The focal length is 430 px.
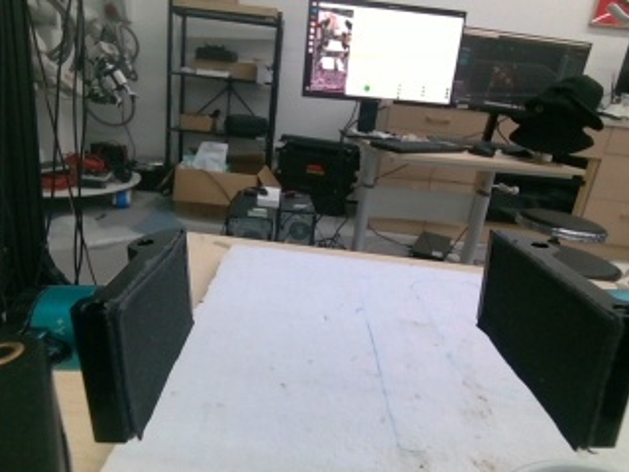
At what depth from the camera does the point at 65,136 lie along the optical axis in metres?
2.512

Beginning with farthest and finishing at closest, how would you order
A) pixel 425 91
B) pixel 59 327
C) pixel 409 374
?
pixel 425 91 > pixel 409 374 > pixel 59 327

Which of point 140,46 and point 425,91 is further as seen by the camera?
point 140,46

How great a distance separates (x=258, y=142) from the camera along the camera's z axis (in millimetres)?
3089

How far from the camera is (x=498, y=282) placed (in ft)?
0.370

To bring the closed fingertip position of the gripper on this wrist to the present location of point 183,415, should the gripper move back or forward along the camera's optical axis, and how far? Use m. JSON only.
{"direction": "forward", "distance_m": 0.108}

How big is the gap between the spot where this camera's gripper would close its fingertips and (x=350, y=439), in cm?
14.6

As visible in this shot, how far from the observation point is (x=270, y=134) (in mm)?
3005

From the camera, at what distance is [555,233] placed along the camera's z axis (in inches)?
65.29

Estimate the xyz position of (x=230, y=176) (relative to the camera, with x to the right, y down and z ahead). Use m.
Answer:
(-0.503, -0.359, 2.542)

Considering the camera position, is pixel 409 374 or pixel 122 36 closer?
pixel 409 374

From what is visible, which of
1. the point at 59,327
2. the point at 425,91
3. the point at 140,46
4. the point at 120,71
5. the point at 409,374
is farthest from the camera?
the point at 140,46

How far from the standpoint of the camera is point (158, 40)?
116.61 inches

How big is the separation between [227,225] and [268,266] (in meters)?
1.182

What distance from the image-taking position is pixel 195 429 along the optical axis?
8.44 inches

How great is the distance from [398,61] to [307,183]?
1145 mm

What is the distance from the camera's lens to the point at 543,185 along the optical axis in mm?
2828

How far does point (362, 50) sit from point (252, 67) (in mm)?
1461

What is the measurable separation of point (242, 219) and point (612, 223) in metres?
2.469

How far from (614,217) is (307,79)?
224.3 cm

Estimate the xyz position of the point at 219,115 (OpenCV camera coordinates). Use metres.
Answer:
(-0.725, -0.916, 3.204)

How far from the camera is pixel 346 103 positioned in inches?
122.13

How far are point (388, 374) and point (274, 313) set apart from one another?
0.331 feet

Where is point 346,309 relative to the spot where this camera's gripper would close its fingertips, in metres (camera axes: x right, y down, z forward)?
(0.022, 0.053, 0.239)

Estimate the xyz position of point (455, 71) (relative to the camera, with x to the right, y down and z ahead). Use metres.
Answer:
(0.570, -0.668, 1.759)

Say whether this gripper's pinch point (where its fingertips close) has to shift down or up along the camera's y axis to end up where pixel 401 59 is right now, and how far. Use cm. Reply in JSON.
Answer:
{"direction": "up", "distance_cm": 70.8}

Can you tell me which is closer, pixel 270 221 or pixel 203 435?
pixel 203 435
